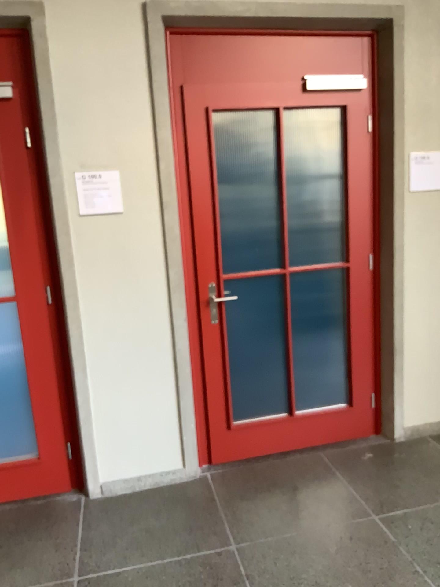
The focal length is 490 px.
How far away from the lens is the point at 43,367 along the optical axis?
2.60 m

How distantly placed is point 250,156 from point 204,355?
1.13 m

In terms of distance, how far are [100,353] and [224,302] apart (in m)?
0.72

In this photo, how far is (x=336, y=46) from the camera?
2.68 meters

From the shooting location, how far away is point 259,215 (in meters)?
2.75

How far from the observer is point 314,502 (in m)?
2.48

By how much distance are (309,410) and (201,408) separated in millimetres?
680

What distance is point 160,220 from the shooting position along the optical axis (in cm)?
253

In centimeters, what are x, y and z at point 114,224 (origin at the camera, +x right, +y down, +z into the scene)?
(-54, -34, 250)

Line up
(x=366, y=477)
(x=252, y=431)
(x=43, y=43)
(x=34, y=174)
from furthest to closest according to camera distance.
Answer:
(x=252, y=431)
(x=366, y=477)
(x=34, y=174)
(x=43, y=43)

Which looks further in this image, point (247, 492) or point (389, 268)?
point (389, 268)

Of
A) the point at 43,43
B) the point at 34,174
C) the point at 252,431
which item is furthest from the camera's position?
the point at 252,431

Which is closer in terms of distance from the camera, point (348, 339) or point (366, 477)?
point (366, 477)

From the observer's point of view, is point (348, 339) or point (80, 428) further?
point (348, 339)

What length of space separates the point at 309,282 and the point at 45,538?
6.50ft

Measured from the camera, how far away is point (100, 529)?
238cm

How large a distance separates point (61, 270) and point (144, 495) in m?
1.26

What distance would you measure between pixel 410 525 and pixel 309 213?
1753mm

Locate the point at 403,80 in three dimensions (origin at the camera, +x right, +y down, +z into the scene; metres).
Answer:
(1.00, -1.16, 2.72)

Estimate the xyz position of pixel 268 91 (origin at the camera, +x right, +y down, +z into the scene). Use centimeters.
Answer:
(25, -106, 263)

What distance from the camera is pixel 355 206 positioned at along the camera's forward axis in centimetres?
290

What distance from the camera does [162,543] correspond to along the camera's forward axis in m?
2.26

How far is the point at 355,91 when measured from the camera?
2.71 m
